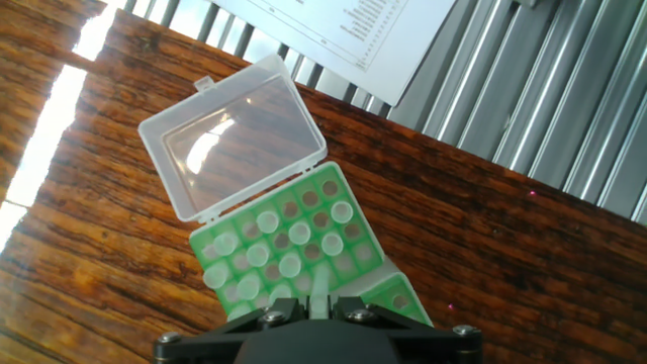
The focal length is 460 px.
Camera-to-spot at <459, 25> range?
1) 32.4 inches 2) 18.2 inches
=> 2
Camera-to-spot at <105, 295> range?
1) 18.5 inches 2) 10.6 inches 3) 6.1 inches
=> 1
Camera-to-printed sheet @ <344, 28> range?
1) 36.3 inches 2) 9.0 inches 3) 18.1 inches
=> 3
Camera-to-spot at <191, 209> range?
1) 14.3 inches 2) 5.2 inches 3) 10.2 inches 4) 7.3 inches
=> 1
